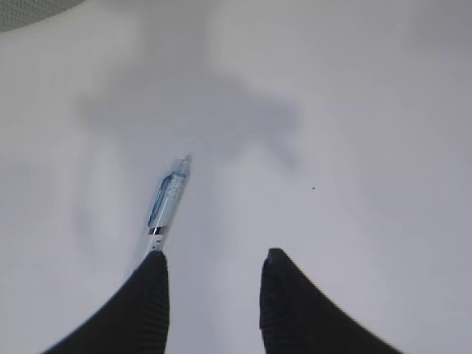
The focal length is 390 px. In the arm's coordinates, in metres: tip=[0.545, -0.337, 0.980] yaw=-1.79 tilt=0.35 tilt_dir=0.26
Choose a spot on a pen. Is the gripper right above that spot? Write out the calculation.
Pen: at (171, 189)
Spot straight below the gripper: (247, 184)
Gap right in the image ≈ -0.058 m
Gap up in the image ≈ -0.003 m
Image right, in the arm's axes = (cos(yaw), sin(yaw)) = (cos(-1.79), sin(-1.79)) = (-0.217, -0.976)
Image up, in the arm's axes = (-sin(yaw), cos(yaw)) = (0.976, -0.217)
Move = gap right × image right + gap up × image up = -0.058 × (-0.217, -0.976) + (-0.003) × (0.976, -0.217) = (0.010, 0.057) m
Target = tip + move = (0.545, -0.337) + (0.010, 0.057) = (0.555, -0.280) m
Distance to move = √(0.010² + 0.057²) = 0.058 m
Lined up (within 0.02 m)? 0.058 ≥ 0.02, so no
